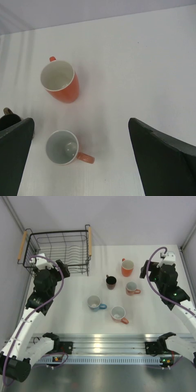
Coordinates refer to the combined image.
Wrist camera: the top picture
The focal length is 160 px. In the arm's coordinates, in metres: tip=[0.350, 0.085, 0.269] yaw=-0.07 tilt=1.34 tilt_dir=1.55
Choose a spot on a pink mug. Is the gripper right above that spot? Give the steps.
Pink mug: at (62, 147)
Spot straight below the gripper: (102, 155)
Offset right in the image ≈ -0.091 m
Offset up in the image ≈ 0.020 m
Image right, in the arm's axes = (cos(yaw), sin(yaw)) = (cos(-0.07), sin(-0.07)) = (0.998, -0.070)
Image up, in the arm's axes = (-sin(yaw), cos(yaw)) = (0.070, 0.998)
Move = offset right * image right + offset up * image up = -0.091 * (0.998, -0.070) + 0.020 * (0.070, 0.998) = (-0.089, 0.026) m
Target = tip + move = (0.350, 0.085) + (-0.089, 0.026) = (0.261, 0.111) m
Length of the move = sqrt((-0.089)^2 + 0.026^2) = 0.093 m
Lined up (within 0.02 m)? 0.093 >= 0.02, so no
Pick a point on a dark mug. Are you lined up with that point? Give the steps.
Dark mug: at (6, 121)
Spot straight below the gripper: (102, 155)
Offset right in the image ≈ -0.213 m
Offset up in the image ≈ 0.070 m
Image right, in the arm's axes = (cos(yaw), sin(yaw)) = (cos(-0.07), sin(-0.07)) = (0.998, -0.070)
Image up, in the arm's axes = (-sin(yaw), cos(yaw)) = (0.070, 0.998)
Move = offset right * image right + offset up * image up = -0.213 * (0.998, -0.070) + 0.070 * (0.070, 0.998) = (-0.208, 0.085) m
Target = tip + move = (0.350, 0.085) + (-0.208, 0.085) = (0.142, 0.170) m
Length of the move = sqrt((-0.208)^2 + 0.085^2) = 0.225 m
Lined up (within 0.02 m)? 0.225 >= 0.02, so no
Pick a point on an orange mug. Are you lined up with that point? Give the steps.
Orange mug: at (61, 81)
Spot straight below the gripper: (102, 155)
Offset right in the image ≈ -0.095 m
Offset up in the image ≈ 0.183 m
Image right, in the arm's axes = (cos(yaw), sin(yaw)) = (cos(-0.07), sin(-0.07)) = (0.998, -0.070)
Image up, in the arm's axes = (-sin(yaw), cos(yaw)) = (0.070, 0.998)
Move = offset right * image right + offset up * image up = -0.095 * (0.998, -0.070) + 0.183 * (0.070, 0.998) = (-0.082, 0.189) m
Target = tip + move = (0.350, 0.085) + (-0.082, 0.189) = (0.268, 0.274) m
Length of the move = sqrt((-0.082)^2 + 0.189^2) = 0.206 m
Lined up (within 0.02 m)? 0.206 >= 0.02, so no
